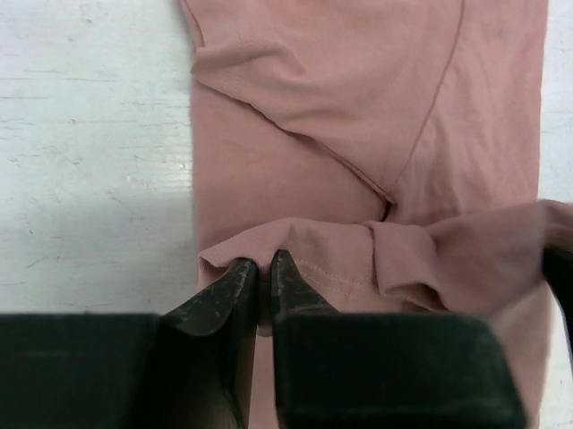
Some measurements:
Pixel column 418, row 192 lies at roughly 206 mm from the camera.
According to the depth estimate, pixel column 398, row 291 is 182 mm from the camera.
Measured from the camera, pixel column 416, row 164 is 201 mm away.
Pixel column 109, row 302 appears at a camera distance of 190 mm.
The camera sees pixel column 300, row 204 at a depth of 202 mm.
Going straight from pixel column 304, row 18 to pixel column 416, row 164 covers 103 mm.
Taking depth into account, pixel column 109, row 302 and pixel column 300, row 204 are 118 mm apart.
